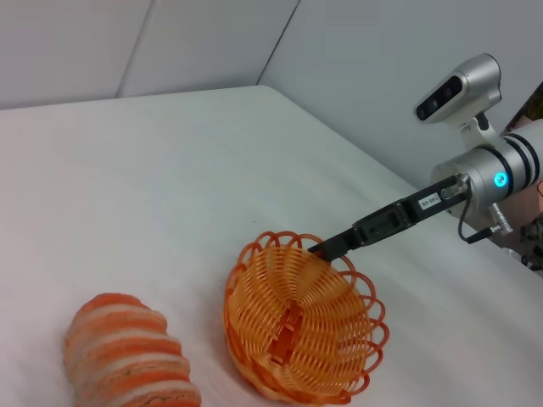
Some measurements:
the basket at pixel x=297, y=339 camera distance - 16 in.
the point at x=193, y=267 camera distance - 16 in.
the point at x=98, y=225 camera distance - 16 in.
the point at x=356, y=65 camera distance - 33 in.
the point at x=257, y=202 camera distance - 22 in.
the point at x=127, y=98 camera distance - 24 in.
